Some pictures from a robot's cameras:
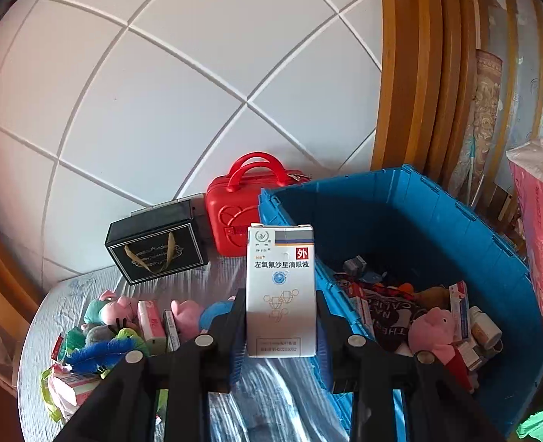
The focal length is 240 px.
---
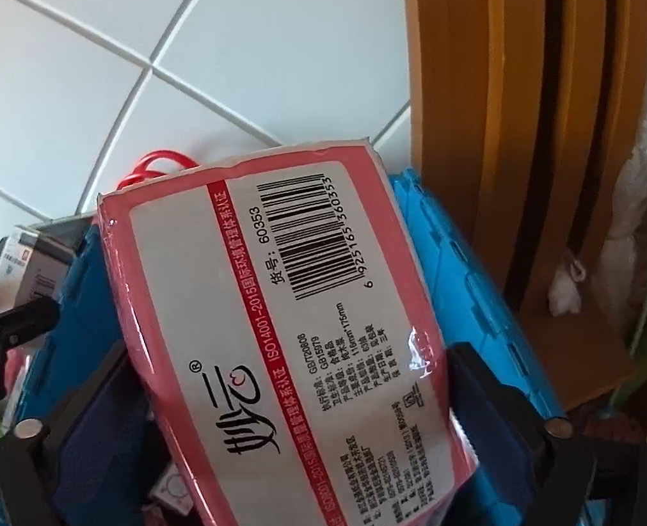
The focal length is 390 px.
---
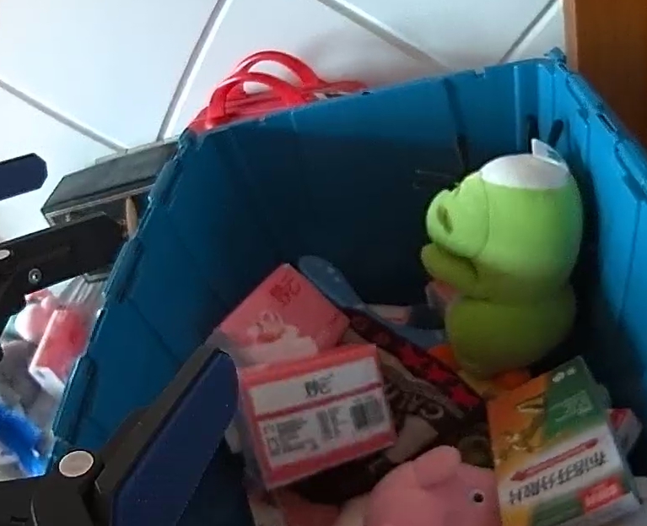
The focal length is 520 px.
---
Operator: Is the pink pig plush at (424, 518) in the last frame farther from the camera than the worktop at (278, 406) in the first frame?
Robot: Nope
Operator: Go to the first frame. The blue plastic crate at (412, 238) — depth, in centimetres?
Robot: 55.0
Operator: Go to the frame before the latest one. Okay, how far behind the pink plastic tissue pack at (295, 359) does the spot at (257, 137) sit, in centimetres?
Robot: 59.3
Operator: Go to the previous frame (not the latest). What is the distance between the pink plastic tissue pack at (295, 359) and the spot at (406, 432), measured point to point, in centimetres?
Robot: 3.8
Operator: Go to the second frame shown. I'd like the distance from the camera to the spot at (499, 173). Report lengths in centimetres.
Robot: 62.3
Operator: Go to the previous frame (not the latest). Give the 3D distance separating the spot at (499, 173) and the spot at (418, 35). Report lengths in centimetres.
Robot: 27.1
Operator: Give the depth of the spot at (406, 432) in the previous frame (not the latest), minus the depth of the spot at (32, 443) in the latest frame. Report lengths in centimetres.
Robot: -51.1
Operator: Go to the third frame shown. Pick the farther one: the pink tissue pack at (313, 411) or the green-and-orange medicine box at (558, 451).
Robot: pink tissue pack
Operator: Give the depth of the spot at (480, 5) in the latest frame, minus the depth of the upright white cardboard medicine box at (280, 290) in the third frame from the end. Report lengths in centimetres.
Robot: 57.9
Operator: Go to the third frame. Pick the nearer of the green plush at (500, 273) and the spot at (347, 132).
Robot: green plush at (500, 273)
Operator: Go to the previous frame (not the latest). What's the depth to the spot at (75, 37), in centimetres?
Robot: 50.5
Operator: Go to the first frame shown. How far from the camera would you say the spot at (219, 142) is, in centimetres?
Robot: 64.1
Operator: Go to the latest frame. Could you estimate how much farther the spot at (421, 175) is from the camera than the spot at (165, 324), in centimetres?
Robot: 13.8
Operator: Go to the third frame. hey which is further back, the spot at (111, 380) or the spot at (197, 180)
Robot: spot at (197, 180)
